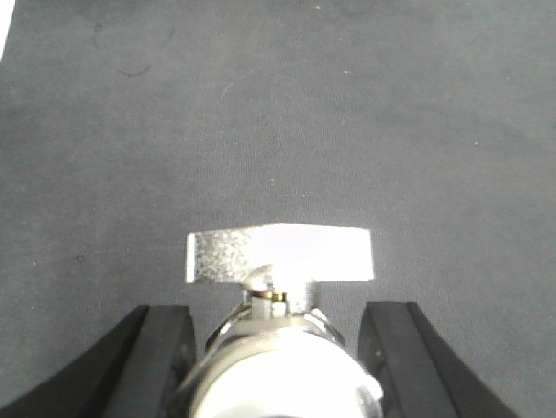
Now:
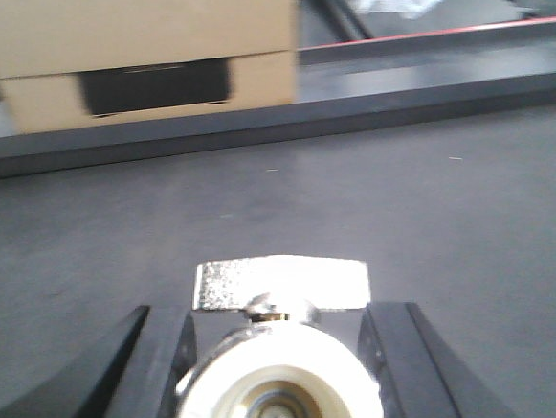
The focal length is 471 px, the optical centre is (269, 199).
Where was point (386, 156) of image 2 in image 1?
out of view
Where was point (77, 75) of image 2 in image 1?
out of view
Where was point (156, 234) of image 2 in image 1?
[234, 23]
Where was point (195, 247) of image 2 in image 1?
[278, 43]
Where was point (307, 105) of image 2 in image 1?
out of view
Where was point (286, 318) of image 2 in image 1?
moved
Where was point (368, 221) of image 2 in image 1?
[478, 29]
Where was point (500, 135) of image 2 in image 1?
out of view
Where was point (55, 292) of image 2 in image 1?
[131, 78]
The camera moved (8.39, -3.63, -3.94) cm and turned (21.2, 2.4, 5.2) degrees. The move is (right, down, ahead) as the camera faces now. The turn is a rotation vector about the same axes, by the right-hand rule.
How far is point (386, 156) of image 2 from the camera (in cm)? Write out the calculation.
Match in image 1: out of view, so can't triangulate
Depth by eye ≈ 82.7 cm
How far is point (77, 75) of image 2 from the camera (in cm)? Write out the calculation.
Match in image 1: out of view, so can't triangulate
Depth by eye ≈ 72.1 cm
